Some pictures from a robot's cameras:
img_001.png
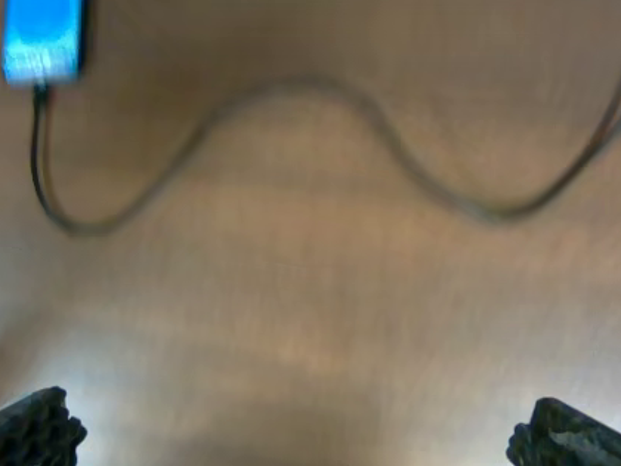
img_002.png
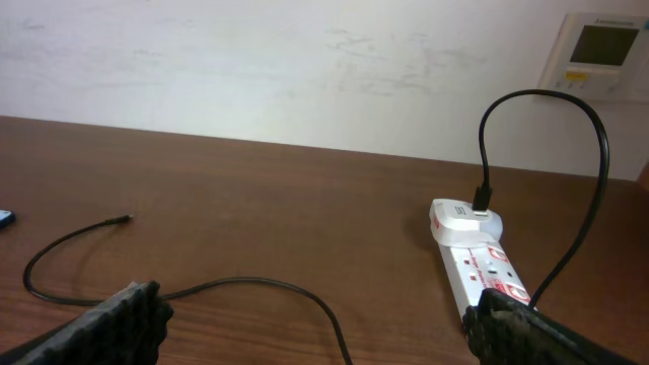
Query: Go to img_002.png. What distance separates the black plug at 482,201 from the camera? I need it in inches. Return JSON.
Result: {"value_in": 14.3}
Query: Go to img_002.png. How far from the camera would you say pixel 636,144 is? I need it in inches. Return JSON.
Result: {"value_in": 23.2}
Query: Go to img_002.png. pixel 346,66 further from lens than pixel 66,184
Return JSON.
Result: {"value": true}
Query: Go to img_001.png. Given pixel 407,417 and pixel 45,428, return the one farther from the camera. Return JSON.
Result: {"value": "pixel 407,417"}
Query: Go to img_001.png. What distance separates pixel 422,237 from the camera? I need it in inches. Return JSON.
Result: {"value_in": 13.2}
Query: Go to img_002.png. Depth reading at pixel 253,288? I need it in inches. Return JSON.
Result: {"value_in": 12.6}
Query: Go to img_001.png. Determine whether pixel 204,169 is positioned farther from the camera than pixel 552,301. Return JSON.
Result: {"value": true}
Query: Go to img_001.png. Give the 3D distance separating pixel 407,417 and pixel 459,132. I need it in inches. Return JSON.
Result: {"value_in": 7.9}
